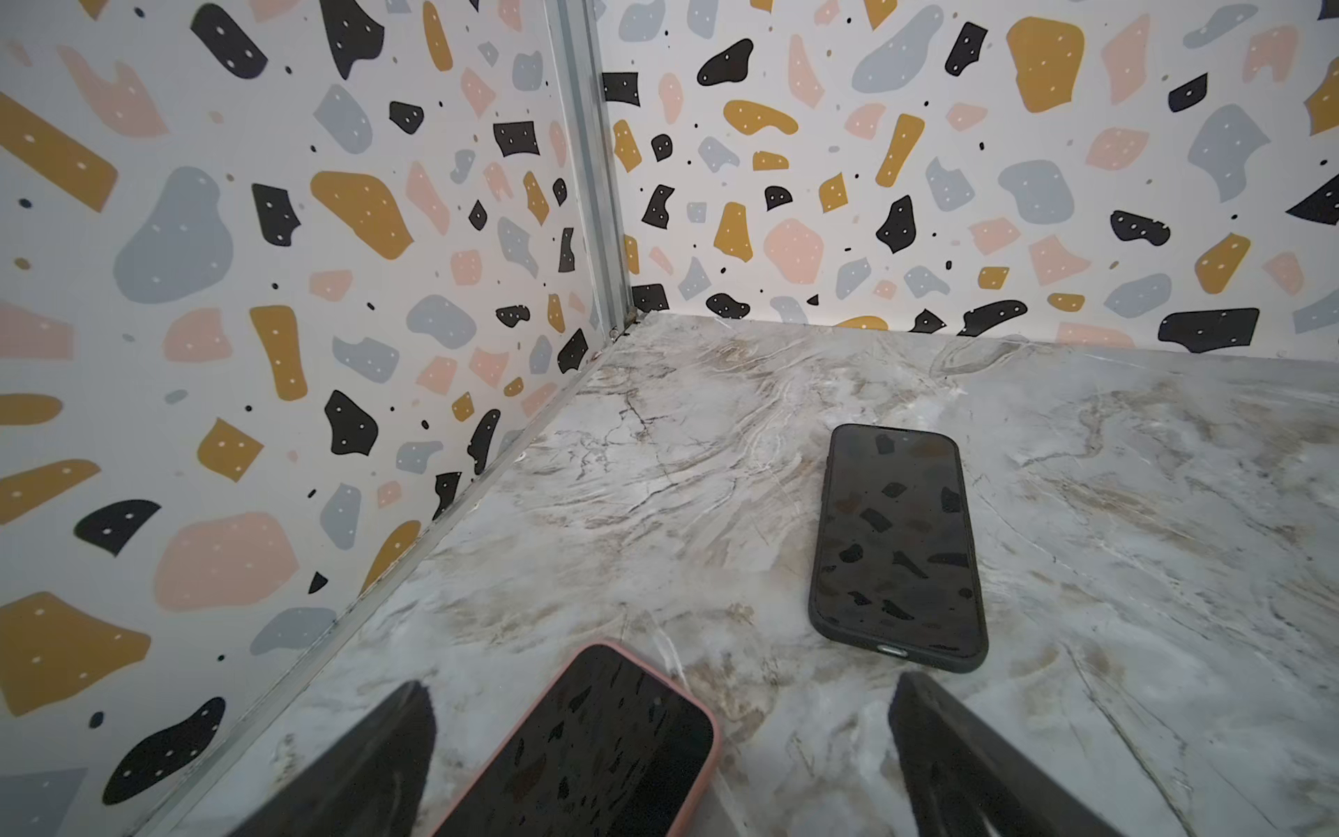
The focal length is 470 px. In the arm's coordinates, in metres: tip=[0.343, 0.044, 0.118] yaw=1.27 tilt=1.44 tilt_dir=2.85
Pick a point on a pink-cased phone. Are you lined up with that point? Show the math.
Pink-cased phone: pixel (713, 754)
Spot straight below the gripper: below the picture
Gap right in the picture ≈ 0.014 m
Gap up in the picture ≈ 0.035 m
Picture right, in the arm's axes = (cos(yaw), sin(yaw)) = (cos(1.27), sin(1.27)) = (0.296, 0.955)
Picture up, in the arm's axes = (-sin(yaw), cos(yaw)) = (-0.955, 0.296)
Move = gap right × picture right + gap up × picture up = 0.014 × (0.296, 0.955) + 0.035 × (-0.955, 0.296) = (-0.029, 0.024) m
New position = tip + move = (0.343, 0.044) + (-0.029, 0.024) = (0.314, 0.068) m
Length of the move = √((-0.029)² + 0.024²) = 0.038 m
Lined up (within 0.02 m)? 0.038 ≥ 0.02, so no
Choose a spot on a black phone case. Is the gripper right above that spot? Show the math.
Black phone case: pixel (844, 635)
Spot straight below the gripper: below the picture
Gap right in the picture ≈ 0.078 m
Gap up in the picture ≈ 0.080 m
Picture right, in the arm's axes = (cos(yaw), sin(yaw)) = (cos(1.27), sin(1.27)) = (0.296, 0.955)
Picture up, in the arm's axes = (-sin(yaw), cos(yaw)) = (-0.955, 0.296)
Move = gap right × picture right + gap up × picture up = 0.078 × (0.296, 0.955) + 0.080 × (-0.955, 0.296) = (-0.053, 0.098) m
New position = tip + move = (0.343, 0.044) + (-0.053, 0.098) = (0.290, 0.142) m
Length of the move = √((-0.053)² + 0.098²) = 0.111 m
Lined up (within 0.02 m)? 0.111 ≥ 0.02, so no
